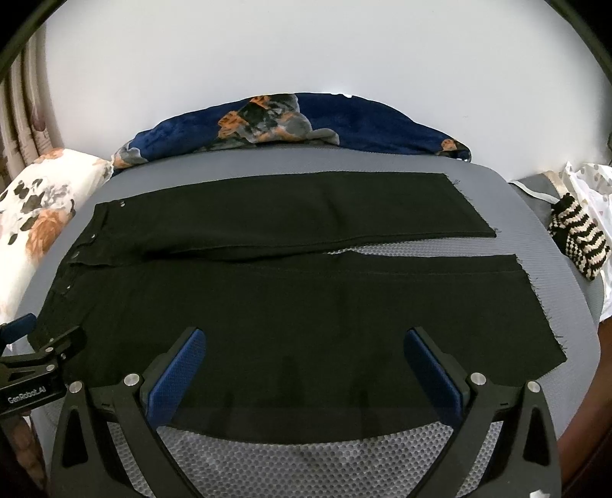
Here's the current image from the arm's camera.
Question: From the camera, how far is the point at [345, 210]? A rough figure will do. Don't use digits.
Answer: Three hundred twenty-nine millimetres.

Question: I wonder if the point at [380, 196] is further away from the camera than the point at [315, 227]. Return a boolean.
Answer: True

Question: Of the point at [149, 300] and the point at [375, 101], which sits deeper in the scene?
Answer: The point at [375, 101].

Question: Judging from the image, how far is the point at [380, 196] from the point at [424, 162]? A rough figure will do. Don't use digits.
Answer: Two hundred twenty-four millimetres.

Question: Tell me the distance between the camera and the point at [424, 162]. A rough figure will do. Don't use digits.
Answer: Four hundred sixty-one millimetres.

